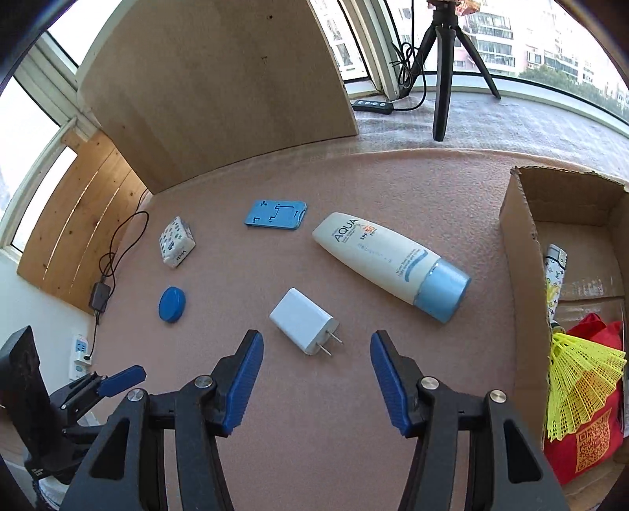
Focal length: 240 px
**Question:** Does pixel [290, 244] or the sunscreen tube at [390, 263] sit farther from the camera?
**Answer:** Pixel [290, 244].

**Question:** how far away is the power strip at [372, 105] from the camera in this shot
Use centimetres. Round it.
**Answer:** 30 cm.

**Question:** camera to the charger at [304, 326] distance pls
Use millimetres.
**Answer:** 184 mm.

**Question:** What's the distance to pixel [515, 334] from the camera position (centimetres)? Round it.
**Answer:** 13 cm.

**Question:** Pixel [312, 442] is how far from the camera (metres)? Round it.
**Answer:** 0.16 m.

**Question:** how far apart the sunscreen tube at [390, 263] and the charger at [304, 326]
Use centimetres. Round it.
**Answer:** 8 cm.

